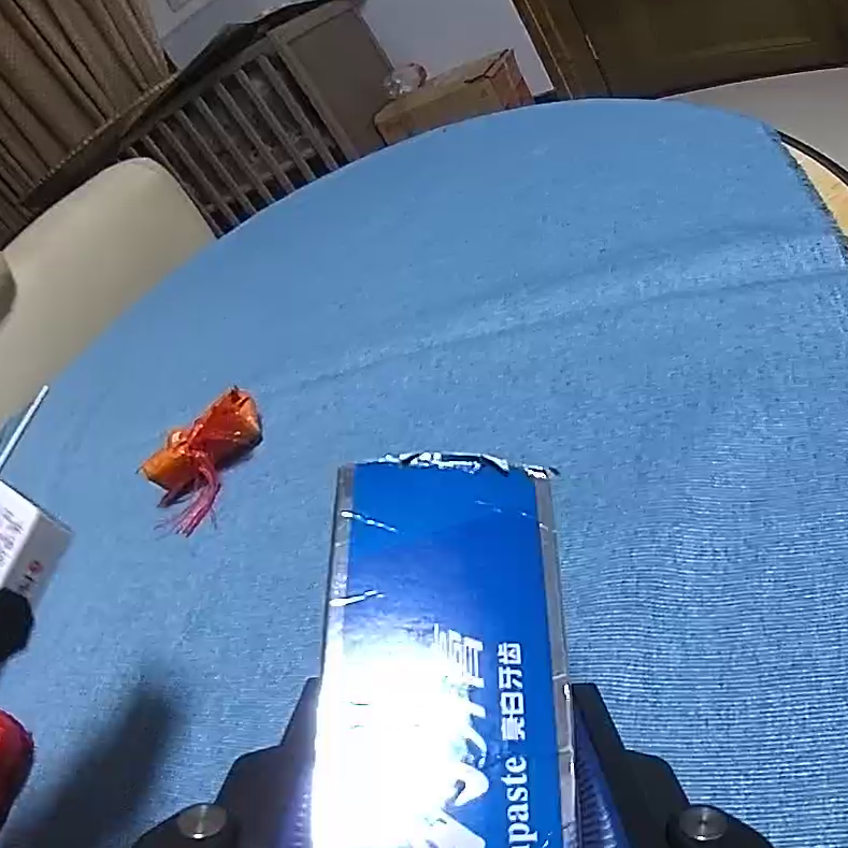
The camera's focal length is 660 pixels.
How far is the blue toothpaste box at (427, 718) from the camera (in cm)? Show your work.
Real size ≈ 3.8 cm
Opposite edges: (318, 718), (570, 720)
Size in pixels = √((570 - 318)² + (720 - 718)²) = 252 px
Depth = focal length × real size / size in pixels = 660 × 3.8 / 252 = 10.0 cm
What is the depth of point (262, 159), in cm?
190.6
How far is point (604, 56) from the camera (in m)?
1.950
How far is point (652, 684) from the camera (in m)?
0.163
